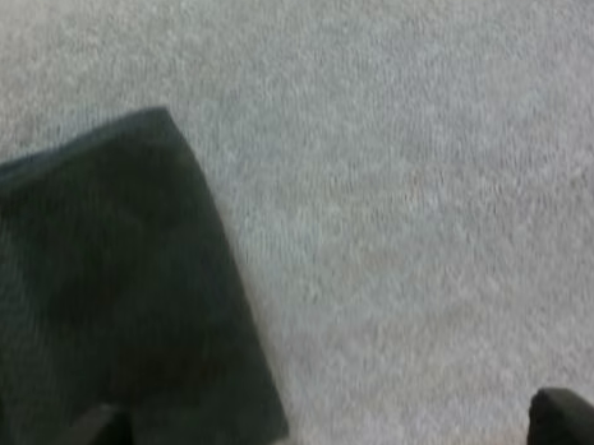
Seen from the camera, the surface at (303, 151) lies at a depth of 0.35m.
The distance between the lens and the surface at (400, 27) is 0.36m.
From the viewpoint of this photo, the surface at (331, 157) is 0.35m away.
The depth of the folded dark grey-green towel near (65, 320) is 0.32m.
Along the camera's viewing axis, the surface at (404, 279) is 0.34m out.
The surface at (432, 371) sits 0.34m from the camera.
In this image, the depth of the surface at (258, 17) is roughly 0.36m.
